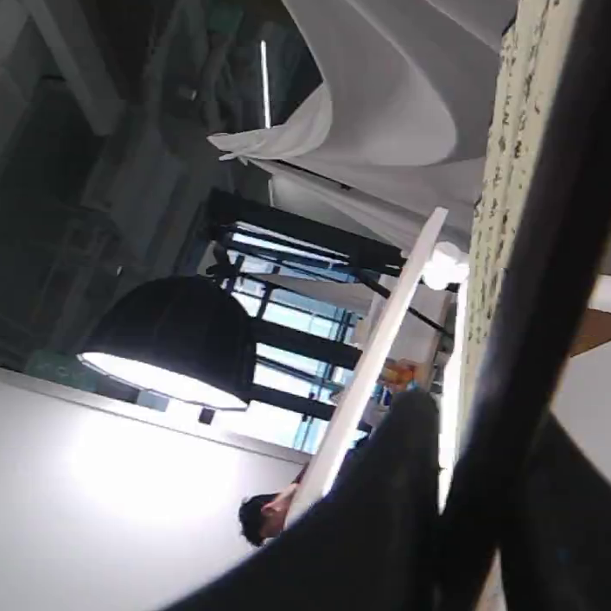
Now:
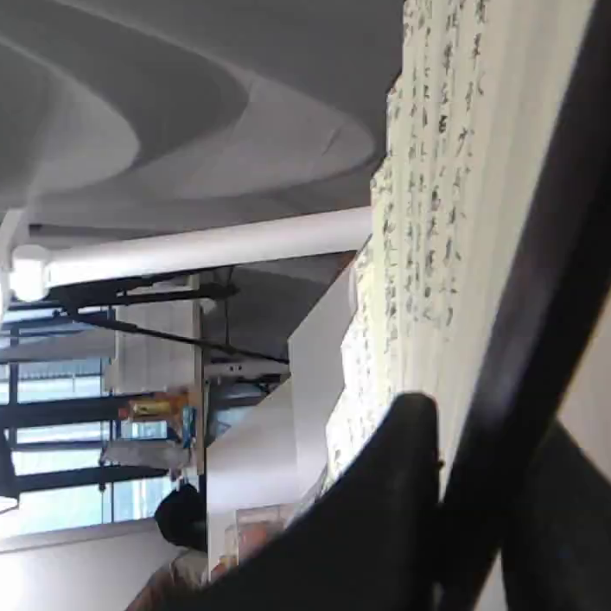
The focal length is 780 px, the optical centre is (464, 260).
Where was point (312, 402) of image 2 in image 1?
hidden
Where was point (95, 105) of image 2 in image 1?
[432, 100]
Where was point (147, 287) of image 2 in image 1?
hidden
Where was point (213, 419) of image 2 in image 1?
hidden
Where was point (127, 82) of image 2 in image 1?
[466, 87]
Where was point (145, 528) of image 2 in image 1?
hidden
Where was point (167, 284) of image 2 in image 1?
hidden
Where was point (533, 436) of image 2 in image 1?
on the gripper
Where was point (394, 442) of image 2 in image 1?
on the gripper
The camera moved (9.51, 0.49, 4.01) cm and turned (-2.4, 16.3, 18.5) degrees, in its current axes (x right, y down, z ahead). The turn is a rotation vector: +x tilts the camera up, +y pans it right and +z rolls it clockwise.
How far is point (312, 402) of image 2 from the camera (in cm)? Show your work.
Same point in image 1: hidden, so can't triangulate
Estimated depth ≈ 112.2 cm
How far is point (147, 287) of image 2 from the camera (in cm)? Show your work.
Same point in image 1: hidden, so can't triangulate
Estimated depth ≈ 280.3 cm
